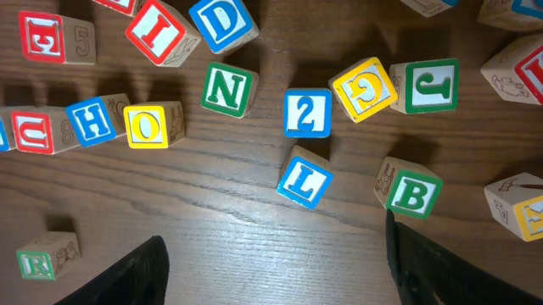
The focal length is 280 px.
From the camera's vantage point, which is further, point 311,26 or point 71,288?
point 71,288

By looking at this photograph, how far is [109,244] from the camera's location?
0.840 feet

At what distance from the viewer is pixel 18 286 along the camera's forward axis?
28.3 cm

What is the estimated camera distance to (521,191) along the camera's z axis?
184 mm

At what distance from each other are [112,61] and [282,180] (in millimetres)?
157

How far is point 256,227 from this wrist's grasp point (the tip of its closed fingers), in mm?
144

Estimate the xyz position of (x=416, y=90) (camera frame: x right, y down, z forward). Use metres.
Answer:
(0.088, -0.037, 0.164)

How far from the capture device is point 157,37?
6.72 inches

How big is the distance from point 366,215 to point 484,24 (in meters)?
0.155

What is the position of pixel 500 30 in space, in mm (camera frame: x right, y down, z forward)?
(150, -79, 177)

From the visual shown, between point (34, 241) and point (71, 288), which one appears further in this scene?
point (71, 288)

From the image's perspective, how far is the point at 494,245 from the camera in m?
0.217

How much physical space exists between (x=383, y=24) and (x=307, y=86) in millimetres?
64

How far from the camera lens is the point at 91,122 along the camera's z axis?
0.191 meters

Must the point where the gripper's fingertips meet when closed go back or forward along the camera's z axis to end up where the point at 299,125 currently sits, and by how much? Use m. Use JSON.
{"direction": "forward", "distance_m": 0.082}

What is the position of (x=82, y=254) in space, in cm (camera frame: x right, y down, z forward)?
(-17.9, 10.0, 26.3)

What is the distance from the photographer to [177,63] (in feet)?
0.648

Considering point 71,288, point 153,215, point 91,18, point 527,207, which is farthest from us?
point 71,288

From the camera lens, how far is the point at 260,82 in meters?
0.202

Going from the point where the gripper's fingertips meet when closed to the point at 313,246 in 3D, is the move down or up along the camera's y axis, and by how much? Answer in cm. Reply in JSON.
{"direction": "down", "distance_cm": 4.6}

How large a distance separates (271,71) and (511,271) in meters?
0.250

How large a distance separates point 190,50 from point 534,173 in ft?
0.868

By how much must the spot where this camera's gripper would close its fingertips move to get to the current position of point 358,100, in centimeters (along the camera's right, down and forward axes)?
(5.5, -6.6, 7.4)

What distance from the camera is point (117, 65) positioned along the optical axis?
0.209m

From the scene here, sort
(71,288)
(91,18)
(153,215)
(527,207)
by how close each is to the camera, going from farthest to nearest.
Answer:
(71,288) → (153,215) → (91,18) → (527,207)

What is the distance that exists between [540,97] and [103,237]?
0.344 m
